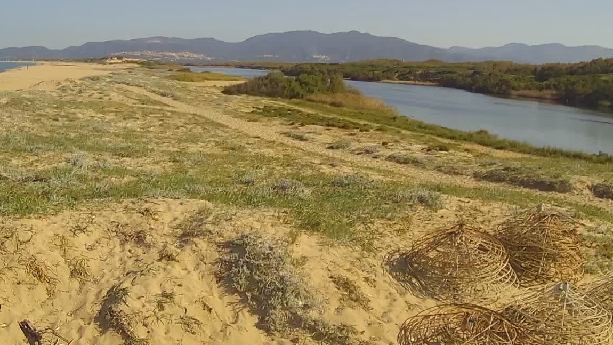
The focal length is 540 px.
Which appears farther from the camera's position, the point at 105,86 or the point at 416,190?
the point at 105,86

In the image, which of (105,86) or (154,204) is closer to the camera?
(154,204)

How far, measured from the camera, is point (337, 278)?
313 inches

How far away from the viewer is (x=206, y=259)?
7.96 metres

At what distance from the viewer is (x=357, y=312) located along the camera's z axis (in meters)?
7.48

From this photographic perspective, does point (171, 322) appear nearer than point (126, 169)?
Yes

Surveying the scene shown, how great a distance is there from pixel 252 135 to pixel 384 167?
29.7 ft

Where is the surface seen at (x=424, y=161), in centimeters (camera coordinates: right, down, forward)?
(455, -42, 2038)

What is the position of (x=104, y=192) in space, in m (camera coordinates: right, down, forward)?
(-3.70, 0.35, 10.14)

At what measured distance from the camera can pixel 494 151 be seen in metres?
27.0

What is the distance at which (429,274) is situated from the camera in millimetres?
8323

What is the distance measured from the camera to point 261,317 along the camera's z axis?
719 centimetres

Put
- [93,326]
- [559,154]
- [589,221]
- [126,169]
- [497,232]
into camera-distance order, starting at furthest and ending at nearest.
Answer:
[559,154]
[126,169]
[589,221]
[497,232]
[93,326]

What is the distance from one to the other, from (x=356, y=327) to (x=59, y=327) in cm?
368

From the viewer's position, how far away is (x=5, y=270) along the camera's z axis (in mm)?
7270

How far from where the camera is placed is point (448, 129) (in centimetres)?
3393

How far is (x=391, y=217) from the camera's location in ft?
33.3

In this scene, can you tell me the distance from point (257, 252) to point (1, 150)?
11.2 metres

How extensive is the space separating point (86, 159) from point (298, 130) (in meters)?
15.5

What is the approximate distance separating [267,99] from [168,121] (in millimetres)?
18865

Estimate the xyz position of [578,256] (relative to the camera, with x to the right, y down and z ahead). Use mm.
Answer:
(4736, 1463, 9154)

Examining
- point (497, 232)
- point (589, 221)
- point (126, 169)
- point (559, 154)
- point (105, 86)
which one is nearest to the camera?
point (497, 232)

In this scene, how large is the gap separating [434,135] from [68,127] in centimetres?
1927
